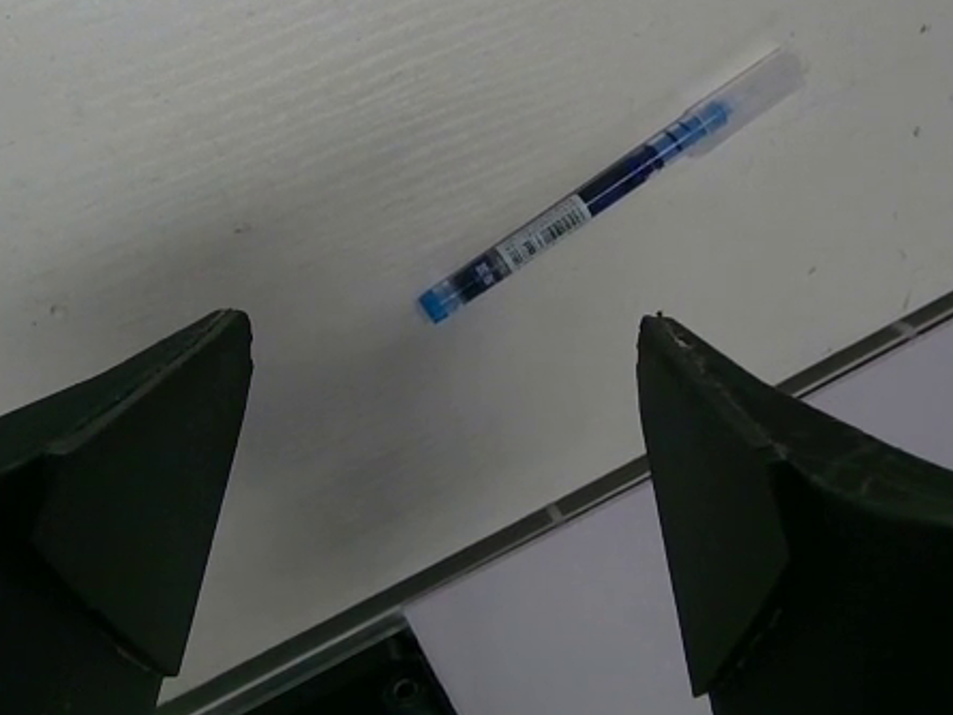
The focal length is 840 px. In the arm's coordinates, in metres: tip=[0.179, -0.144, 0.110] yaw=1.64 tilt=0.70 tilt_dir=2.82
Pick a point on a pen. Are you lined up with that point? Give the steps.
Pen: pixel (716, 116)
Where the gripper would land if lowered straight down: (346, 214)
Gap right in the picture ≈ 0.116 m
Gap up in the picture ≈ 0.025 m
Picture right, in the arm's axes = (cos(yaw), sin(yaw)) = (cos(1.64), sin(1.64)) = (-0.069, 0.998)
Picture up, in the arm's axes = (-sin(yaw), cos(yaw)) = (-0.998, -0.069)
Move = gap right * picture right + gap up * picture up = 0.116 * (-0.069, 0.998) + 0.025 * (-0.998, -0.069) = (-0.033, 0.114) m
Target = tip + move = (0.179, -0.144) + (-0.033, 0.114) = (0.146, -0.030) m
Length of the move = sqrt((-0.033)^2 + 0.114^2) = 0.119 m
Lined up (within 0.02 m)? 0.119 >= 0.02, so no
